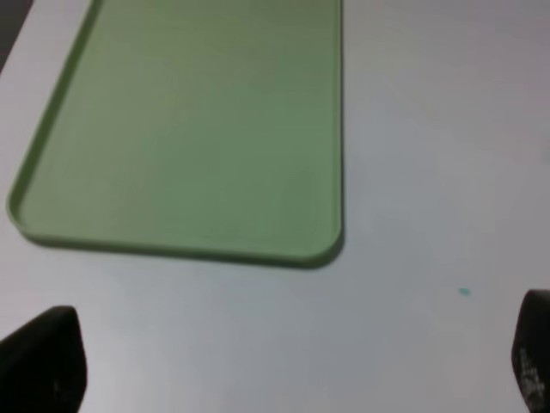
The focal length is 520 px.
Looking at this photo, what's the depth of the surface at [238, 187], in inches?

roughly 16.9 in

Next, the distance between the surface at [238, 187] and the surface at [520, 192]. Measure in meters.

roughly 0.239 m

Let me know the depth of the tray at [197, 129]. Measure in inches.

roughly 18.2 in

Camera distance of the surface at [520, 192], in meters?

roughly 0.448 m

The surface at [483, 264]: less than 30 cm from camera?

no

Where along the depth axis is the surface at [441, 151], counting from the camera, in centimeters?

roughly 46.9 cm

